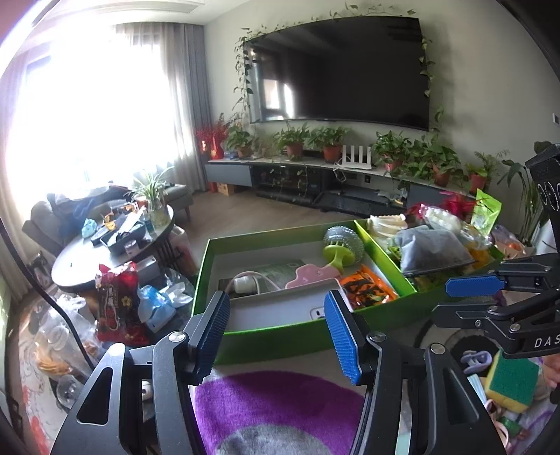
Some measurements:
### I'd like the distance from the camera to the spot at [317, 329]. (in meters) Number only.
0.209

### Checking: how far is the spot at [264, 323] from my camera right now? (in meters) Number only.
0.243

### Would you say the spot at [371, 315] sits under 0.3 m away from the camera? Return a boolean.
True

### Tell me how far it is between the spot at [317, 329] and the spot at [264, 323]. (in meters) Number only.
0.067

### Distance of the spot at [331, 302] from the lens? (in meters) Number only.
0.105

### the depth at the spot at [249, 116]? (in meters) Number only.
1.879

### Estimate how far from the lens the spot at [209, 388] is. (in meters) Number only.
0.199

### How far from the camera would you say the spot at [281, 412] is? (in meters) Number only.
0.175

